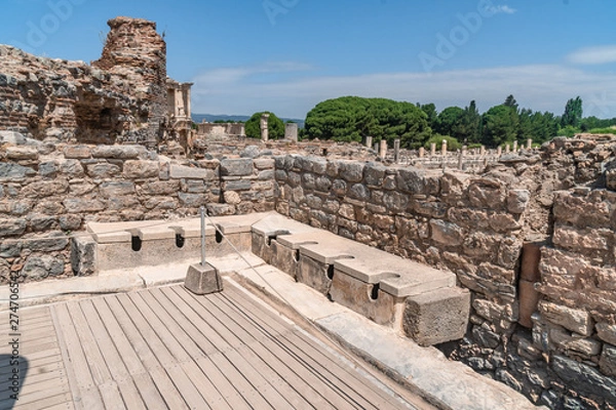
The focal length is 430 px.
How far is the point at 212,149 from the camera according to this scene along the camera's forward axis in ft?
68.1

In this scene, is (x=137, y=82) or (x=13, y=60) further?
(x=137, y=82)

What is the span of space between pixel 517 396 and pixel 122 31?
13.1m

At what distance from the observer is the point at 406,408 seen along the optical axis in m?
2.59

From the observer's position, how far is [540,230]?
140 inches

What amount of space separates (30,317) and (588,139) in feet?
18.3

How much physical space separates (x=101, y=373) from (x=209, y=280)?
5.04 feet

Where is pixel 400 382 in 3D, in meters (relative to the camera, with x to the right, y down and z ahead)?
(0.62, 1.20, 2.88)

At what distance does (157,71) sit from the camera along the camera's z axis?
498 inches

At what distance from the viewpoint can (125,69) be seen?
11.8 meters

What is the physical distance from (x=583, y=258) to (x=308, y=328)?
2099mm

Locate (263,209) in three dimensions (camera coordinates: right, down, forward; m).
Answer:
(-0.69, 0.07, 6.61)

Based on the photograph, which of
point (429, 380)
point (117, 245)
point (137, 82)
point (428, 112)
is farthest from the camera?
point (428, 112)

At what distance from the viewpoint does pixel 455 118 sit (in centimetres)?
7956

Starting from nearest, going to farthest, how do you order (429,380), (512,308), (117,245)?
(429,380) < (512,308) < (117,245)

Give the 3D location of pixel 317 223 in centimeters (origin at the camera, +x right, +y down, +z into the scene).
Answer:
(13, 25, 573)

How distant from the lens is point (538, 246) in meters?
3.27

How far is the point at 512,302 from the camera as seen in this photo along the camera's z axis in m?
3.39

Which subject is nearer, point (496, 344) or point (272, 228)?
point (496, 344)

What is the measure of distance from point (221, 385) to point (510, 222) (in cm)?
247

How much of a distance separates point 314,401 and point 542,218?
2.38 m

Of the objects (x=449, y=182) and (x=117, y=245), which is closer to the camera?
(x=449, y=182)

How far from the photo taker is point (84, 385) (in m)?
2.66
